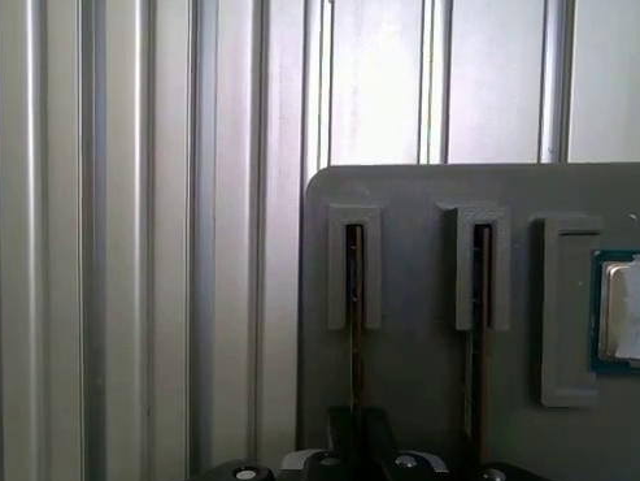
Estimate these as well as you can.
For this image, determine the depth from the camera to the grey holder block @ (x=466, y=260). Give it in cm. The camera is 14.6 centimeters from the grey holder block @ (x=466, y=260).
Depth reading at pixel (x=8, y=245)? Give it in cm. 18.4 centimeters or so.
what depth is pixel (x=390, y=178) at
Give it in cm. Looks like 16.6 centimeters.
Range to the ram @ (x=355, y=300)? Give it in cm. 15.5 centimeters from the camera.
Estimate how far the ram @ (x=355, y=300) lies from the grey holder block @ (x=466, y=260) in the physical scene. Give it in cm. Roughly 3.5 centimeters.
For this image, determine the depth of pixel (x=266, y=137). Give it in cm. Close to 17.6 centimeters.
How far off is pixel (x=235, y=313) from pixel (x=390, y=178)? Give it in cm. About 7.0 centimeters.
